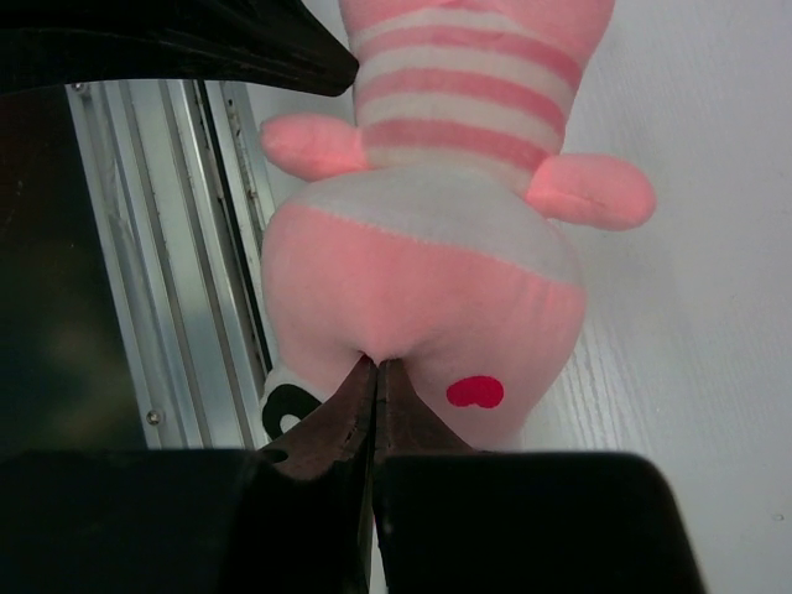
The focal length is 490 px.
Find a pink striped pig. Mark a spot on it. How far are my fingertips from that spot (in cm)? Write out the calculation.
Where the fingertips would meet: at (381, 364), depth ≈ 14.9 cm
Pink striped pig: at (422, 254), depth ≈ 13.6 cm
Ahead = object depth - fingertip depth = 13.6 - 14.9 = -1.3 cm
Right of the fingertips ≈ 1.2 cm
Down from the fingertips ≈ -3.2 cm
Straight-line distance = √(ahead² + right² + down²) = √((-1.3)² + 1.2² + (-3.2)²) = 3.7 cm
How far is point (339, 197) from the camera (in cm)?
14.5
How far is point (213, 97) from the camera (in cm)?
32.6
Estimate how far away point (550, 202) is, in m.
0.163
